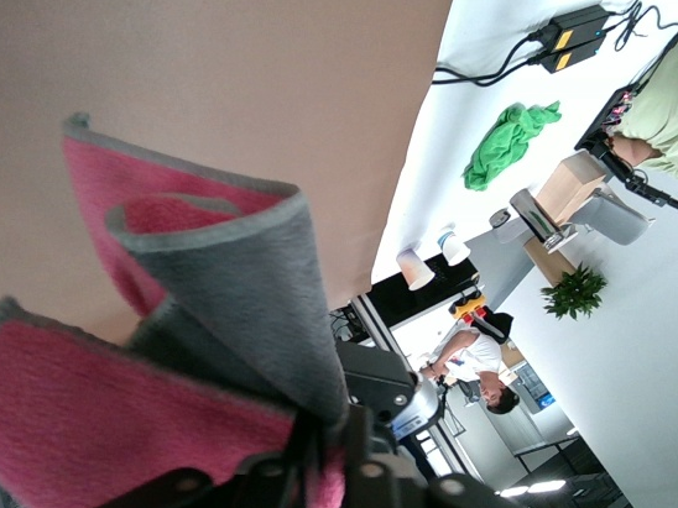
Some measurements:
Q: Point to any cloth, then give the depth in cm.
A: column 114, row 427, 16 centimetres
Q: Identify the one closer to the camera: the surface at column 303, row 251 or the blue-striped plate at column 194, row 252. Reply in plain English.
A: I can't tell, because I don't see any blue-striped plate.
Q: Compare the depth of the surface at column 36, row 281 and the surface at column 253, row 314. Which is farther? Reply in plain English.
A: Between the surface at column 253, row 314 and the surface at column 36, row 281, the one that lies farther from the camera is the surface at column 36, row 281.
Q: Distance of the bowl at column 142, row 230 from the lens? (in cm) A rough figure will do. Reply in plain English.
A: I can't answer that: there isn't a bowl in the photo.
